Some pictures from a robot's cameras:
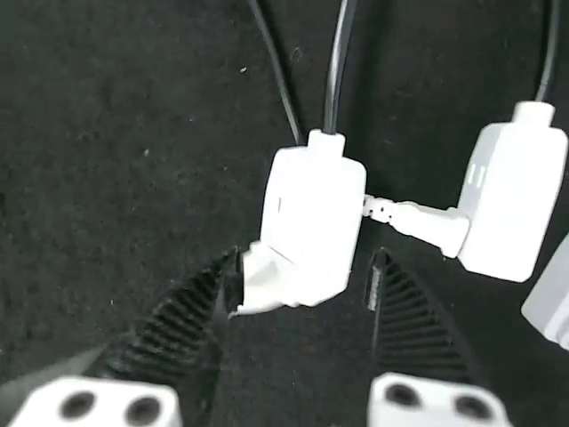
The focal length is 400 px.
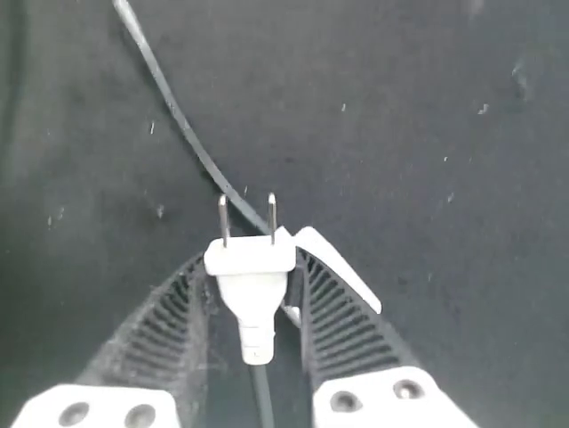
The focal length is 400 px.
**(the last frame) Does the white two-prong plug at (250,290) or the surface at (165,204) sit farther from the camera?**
surface at (165,204)

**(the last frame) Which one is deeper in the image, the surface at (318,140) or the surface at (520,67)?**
surface at (520,67)

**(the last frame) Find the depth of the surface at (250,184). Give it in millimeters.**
194

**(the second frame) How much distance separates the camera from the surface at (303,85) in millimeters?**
213

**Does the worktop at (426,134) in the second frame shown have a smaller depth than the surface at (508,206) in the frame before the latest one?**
No

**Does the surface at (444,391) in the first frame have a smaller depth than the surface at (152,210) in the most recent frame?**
Yes

